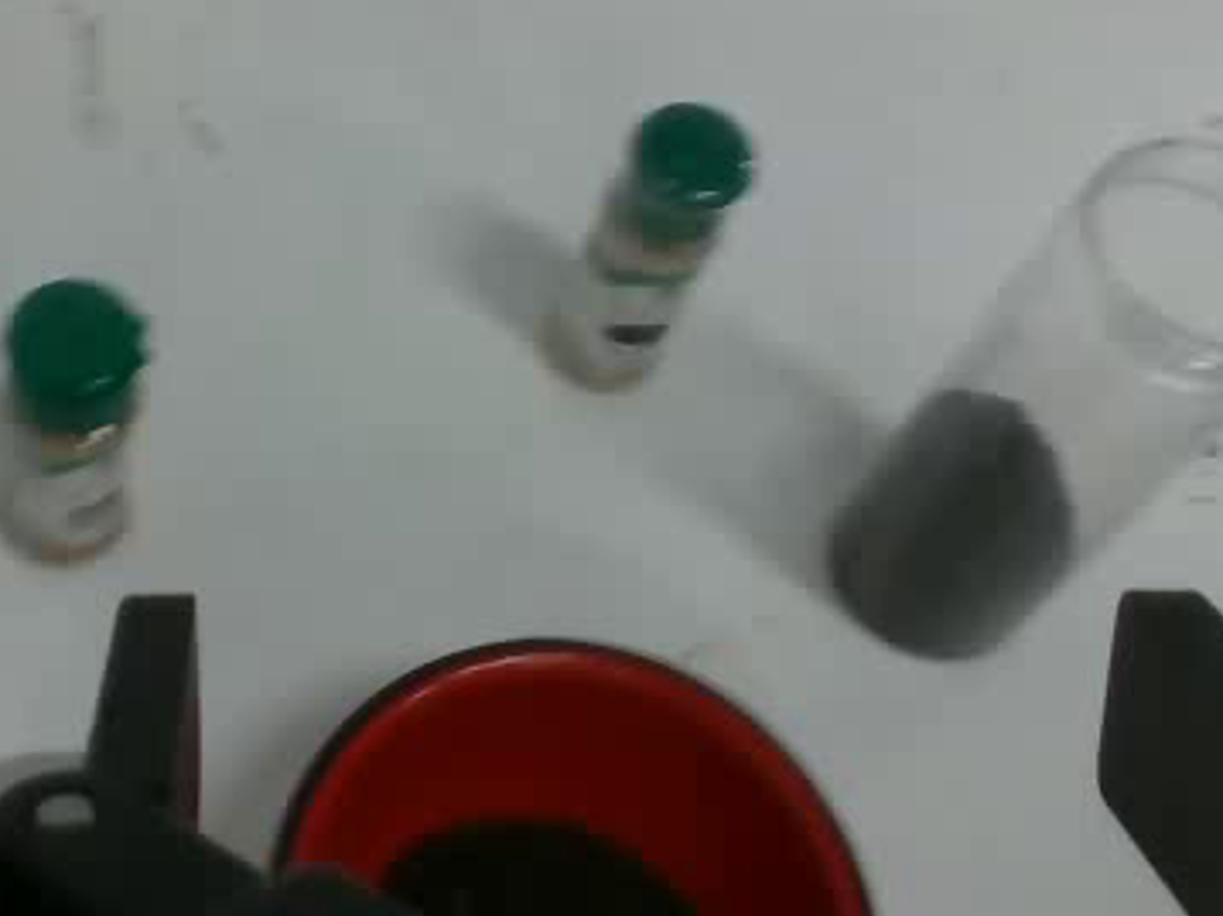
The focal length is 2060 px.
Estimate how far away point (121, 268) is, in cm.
66.3
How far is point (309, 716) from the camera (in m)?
0.596
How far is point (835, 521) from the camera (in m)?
0.645
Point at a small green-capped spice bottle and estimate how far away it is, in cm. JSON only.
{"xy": [691, 165], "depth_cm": 58.0}
